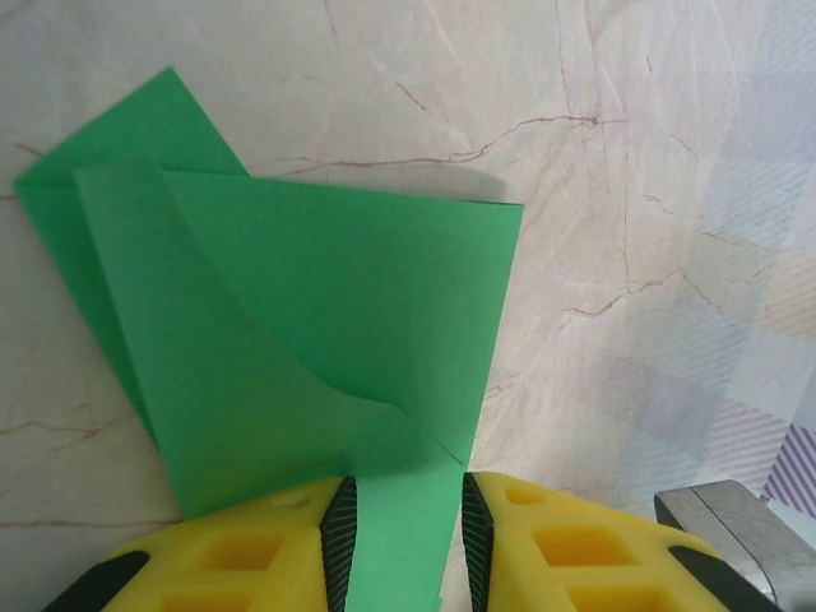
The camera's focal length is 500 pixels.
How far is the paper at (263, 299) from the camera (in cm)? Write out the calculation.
Actual size ≈ 4.9 cm
Endpoints: (182, 511), (308, 185)
Apparent size = √((308 - 182)² + (511 - 185)²) = 350 px
Depth = focal length × actual size / apparent size = 500 × 4.9 / 350 = 7.0 cm
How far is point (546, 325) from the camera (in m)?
0.12
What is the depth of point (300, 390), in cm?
7.7
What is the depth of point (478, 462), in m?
0.12
